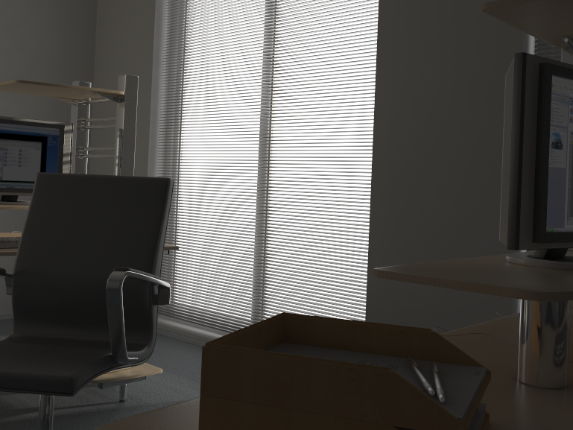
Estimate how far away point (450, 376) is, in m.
0.82
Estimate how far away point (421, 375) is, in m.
0.81
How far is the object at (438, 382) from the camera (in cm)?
79.4
